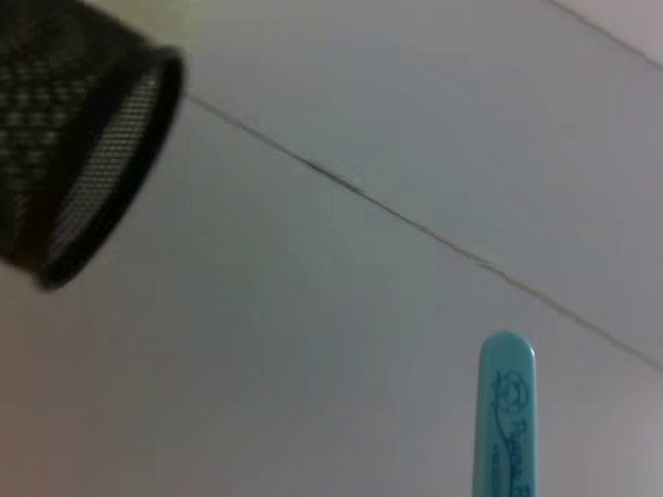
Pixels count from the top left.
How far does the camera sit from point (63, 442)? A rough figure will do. 13in
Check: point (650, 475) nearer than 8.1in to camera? No
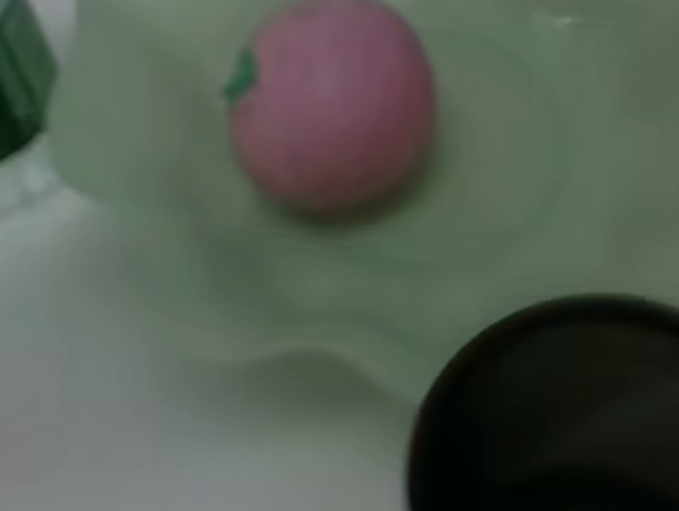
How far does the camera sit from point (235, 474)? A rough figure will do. 16in
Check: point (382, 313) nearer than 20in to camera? Yes
